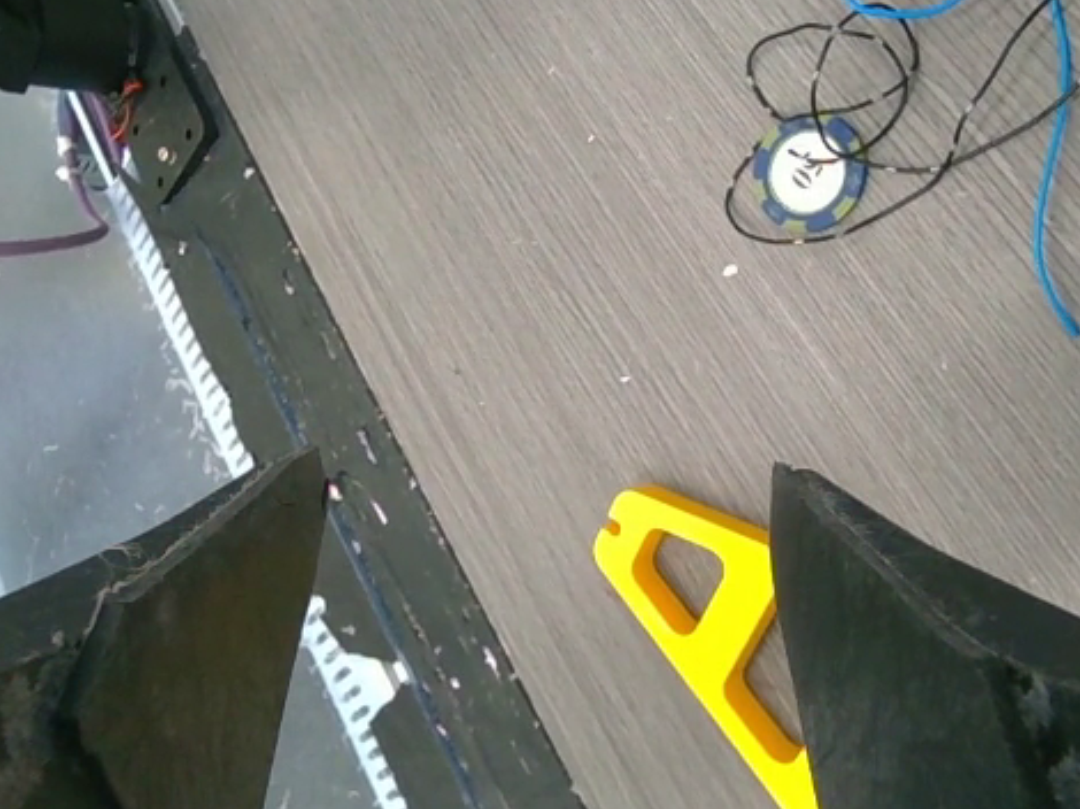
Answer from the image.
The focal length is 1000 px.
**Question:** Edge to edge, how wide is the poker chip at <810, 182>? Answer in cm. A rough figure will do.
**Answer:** 4

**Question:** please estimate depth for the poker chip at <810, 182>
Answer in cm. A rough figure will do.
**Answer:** 33

